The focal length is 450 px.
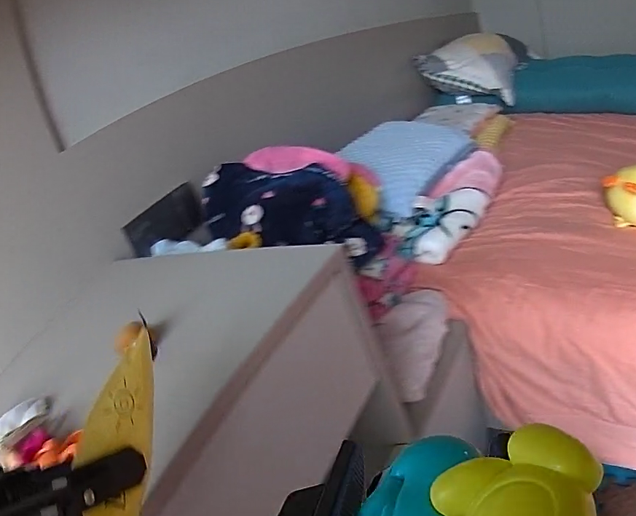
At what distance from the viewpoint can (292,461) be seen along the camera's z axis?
381 mm

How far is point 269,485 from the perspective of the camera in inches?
13.82

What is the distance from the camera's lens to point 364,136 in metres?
1.16

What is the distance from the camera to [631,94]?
135.2 centimetres

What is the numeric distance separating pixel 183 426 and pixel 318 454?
16.9 centimetres

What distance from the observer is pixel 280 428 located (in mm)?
368

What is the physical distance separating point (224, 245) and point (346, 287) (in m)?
0.26

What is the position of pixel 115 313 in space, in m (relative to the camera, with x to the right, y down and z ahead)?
(-0.263, 0.058, 0.533)

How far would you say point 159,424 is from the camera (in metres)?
0.31

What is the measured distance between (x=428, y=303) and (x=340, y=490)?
27.49 inches

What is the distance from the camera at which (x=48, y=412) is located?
39.7 centimetres

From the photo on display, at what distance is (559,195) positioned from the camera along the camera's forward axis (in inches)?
37.94

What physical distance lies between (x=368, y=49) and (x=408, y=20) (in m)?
0.42

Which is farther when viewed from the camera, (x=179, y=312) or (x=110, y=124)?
(x=110, y=124)

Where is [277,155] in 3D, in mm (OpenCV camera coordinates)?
(-83, -197, 845)

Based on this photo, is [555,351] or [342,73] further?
[342,73]

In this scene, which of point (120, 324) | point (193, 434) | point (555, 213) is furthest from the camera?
point (555, 213)

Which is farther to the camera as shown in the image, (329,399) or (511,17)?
(511,17)

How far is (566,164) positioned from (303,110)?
0.74 metres

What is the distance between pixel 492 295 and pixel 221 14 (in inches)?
33.93

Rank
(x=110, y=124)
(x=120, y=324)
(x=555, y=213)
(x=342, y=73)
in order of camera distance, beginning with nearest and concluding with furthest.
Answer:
(x=120, y=324) → (x=110, y=124) → (x=555, y=213) → (x=342, y=73)

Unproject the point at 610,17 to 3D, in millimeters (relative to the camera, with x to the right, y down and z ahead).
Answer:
(1590, -1571, 1995)

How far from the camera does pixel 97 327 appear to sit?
1.708 ft
